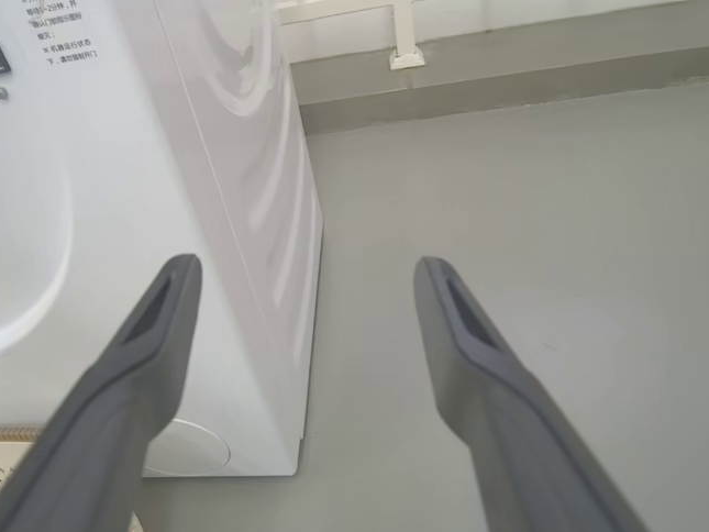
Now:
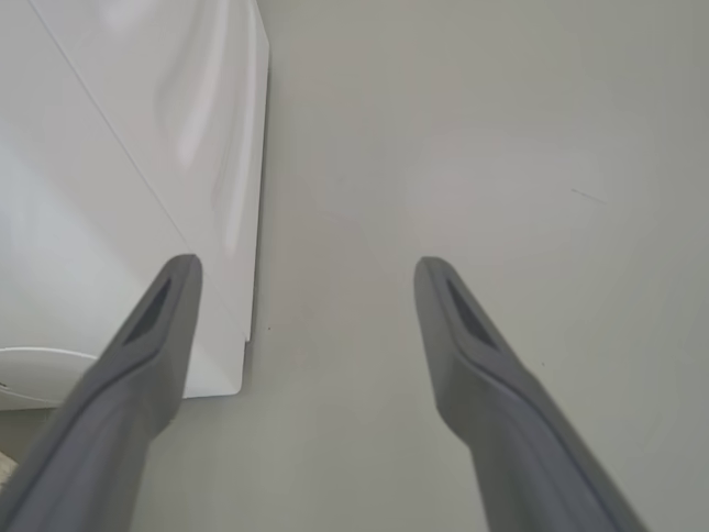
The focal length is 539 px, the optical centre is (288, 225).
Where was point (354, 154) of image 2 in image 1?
[386, 306]
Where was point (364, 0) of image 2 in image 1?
[396, 191]
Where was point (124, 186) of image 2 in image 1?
[253, 313]
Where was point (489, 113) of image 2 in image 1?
[488, 283]
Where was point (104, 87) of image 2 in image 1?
[248, 257]
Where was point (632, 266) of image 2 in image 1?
[589, 401]
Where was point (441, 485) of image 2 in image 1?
out of view
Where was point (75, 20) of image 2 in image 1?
[241, 222]
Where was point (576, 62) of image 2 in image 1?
[554, 248]
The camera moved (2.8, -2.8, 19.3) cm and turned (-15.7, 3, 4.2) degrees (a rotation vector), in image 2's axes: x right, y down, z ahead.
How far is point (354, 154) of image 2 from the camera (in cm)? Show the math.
Match in image 1: (386, 306)
Lens distortion: small
Corrected for the turn = (386, 306) rotated by (15.7, -3, -4.2) degrees = (357, 151)
Disparity in x = 357 - 354 = 3 px, too small to triangulate
Depth: about 56.4 cm
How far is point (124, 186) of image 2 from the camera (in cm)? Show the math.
Match in image 1: (253, 313)
Lens distortion: small
Corrected for the turn = (253, 313) rotated by (15.7, -3, -4.2) degrees = (226, 168)
Disparity in x = 226 - 124 = 102 px
Pixels from centre = 226 - 288 = -62 px
Depth = (focal length * move right - pixels from centre * move ahead) / disparity = (539 * 2.8 - (-62) * 19.3) / 102 = (1509.2 - (-1196.6)) / 102 = 2705.8 / 102 = 26.5 cm
